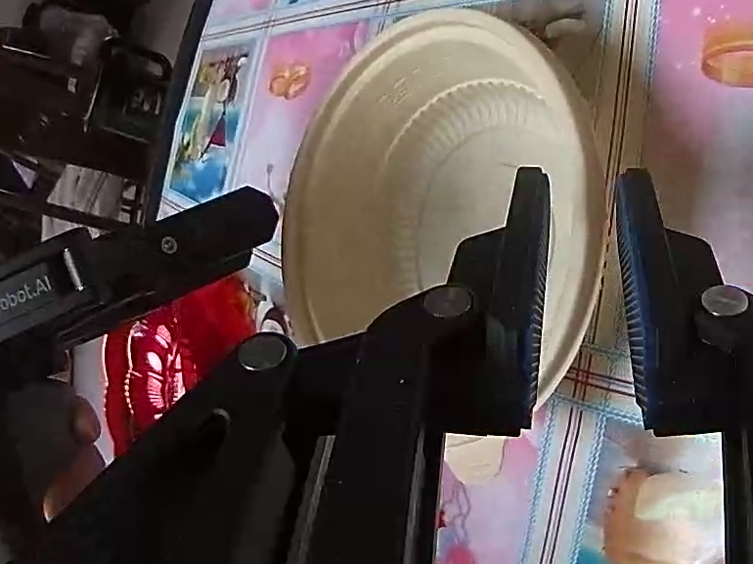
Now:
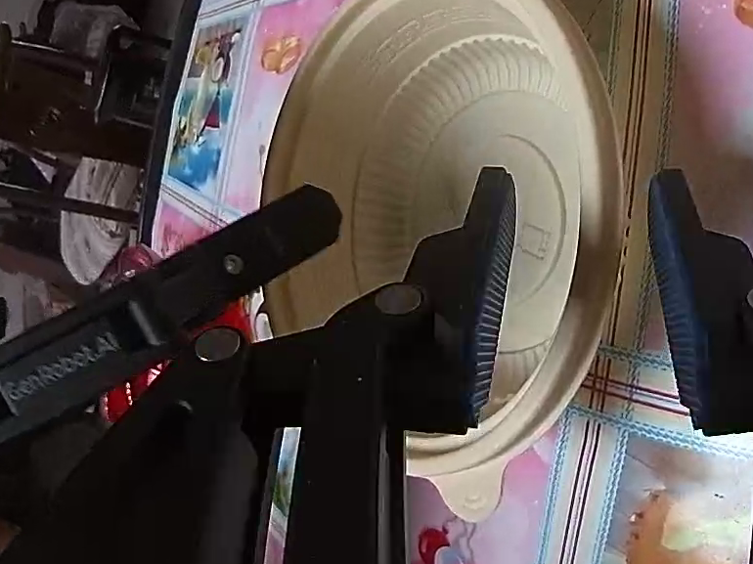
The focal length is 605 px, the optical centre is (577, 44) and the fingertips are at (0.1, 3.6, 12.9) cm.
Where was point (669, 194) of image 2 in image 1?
[641, 215]
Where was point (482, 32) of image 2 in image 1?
[485, 76]
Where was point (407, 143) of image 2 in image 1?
[414, 170]
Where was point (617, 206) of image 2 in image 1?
[601, 226]
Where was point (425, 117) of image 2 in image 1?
[432, 148]
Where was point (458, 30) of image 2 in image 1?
[463, 74]
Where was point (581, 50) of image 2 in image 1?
[571, 95]
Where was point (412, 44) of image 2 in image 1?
[421, 84]
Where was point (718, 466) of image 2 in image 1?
[683, 444]
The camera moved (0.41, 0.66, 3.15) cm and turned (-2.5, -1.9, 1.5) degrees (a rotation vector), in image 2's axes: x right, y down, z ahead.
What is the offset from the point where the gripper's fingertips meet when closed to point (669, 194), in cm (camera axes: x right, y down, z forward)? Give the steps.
Match in image 1: (641, 215)
Lens distortion: small
Without the rotation = (641, 215) rotated by (2.5, 1.9, -1.5) degrees = (665, 185)
Disparity in y = 185 - 194 = -9 px, too small to triangulate
Depth ≈ 11.2 cm
Right of the camera = (x - centre x) * depth / focal length = (669 - 577) * 11.2 / 605 = 1.7 cm
Down from the camera = (y - centre y) * depth / focal length = (194 - 44) * 11.2 / 605 = 2.8 cm
From the fingertips = (right, down, depth) - fingertips = (1.7, 2.8, 11.2) - (0.1, 3.6, 12.9) = (1.6, -0.8, -1.7) cm
Between the fingers? maybe
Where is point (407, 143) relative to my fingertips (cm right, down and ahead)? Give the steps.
Match in image 1: (414, 170)
Lens distortion: small
Without the rotation = (414, 170) rotated by (2.5, 1.9, -1.5) degrees = (440, 146)
Disparity in x = 440 - 407 = 33 px
Pixels from centre = 440 - 577 = -137 px
Depth = (focal length * move right - pixels from centre * move ahead) / disparity = (605 * 0.41 - (-137) * 3.15) / 33 = (248.05 - (-431.55)) / 33 = 679.6 / 33 = 20.6 cm
Right of the camera ≈ -6.0 cm
Down from the camera ≈ 3.5 cm
From the fingertips = (right, down, depth) - fingertips = (-6.0, 3.5, 20.6) - (0.1, 3.6, 12.9) = (-6.1, -0.1, 7.7) cm
Between the fingers? no
